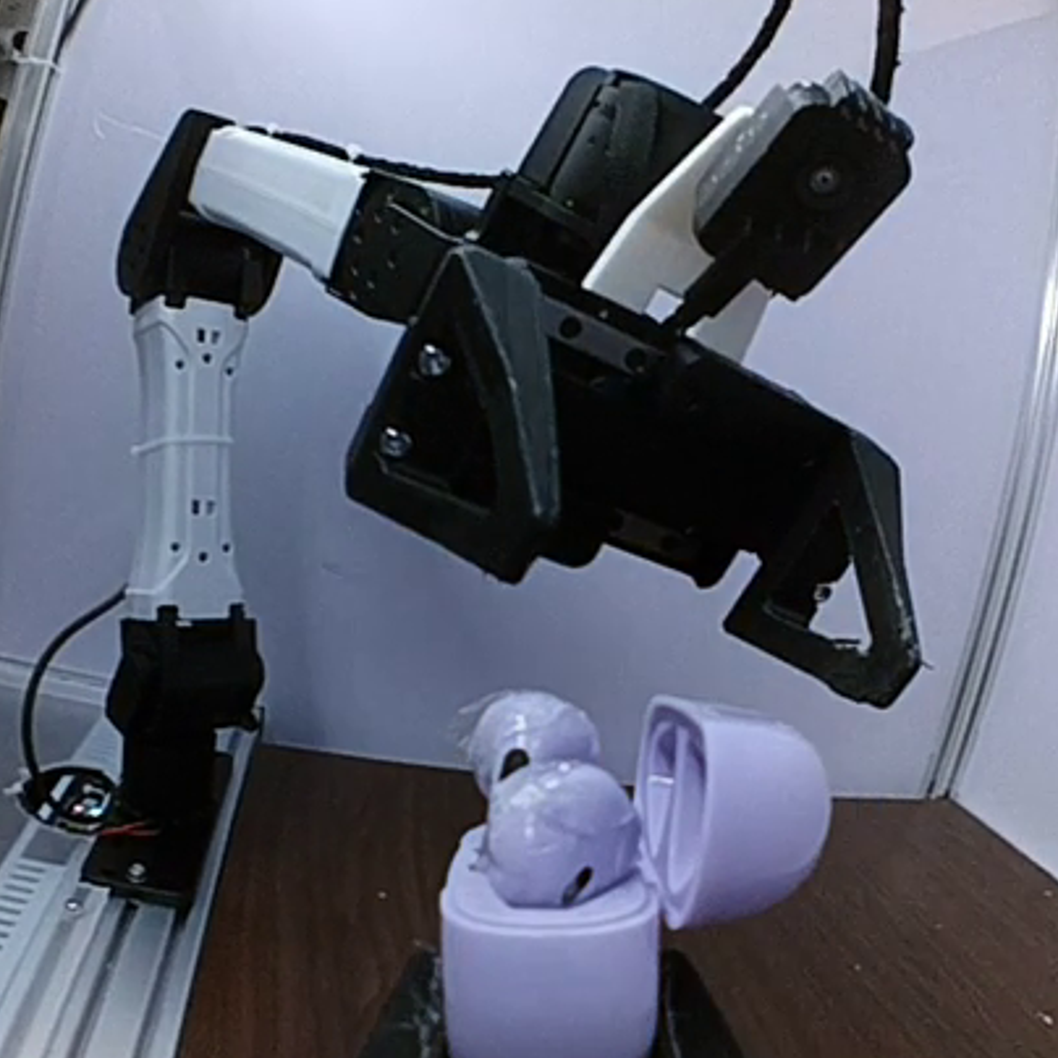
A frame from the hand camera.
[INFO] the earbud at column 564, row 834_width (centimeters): 1.4
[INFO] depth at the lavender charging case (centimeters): 6.8
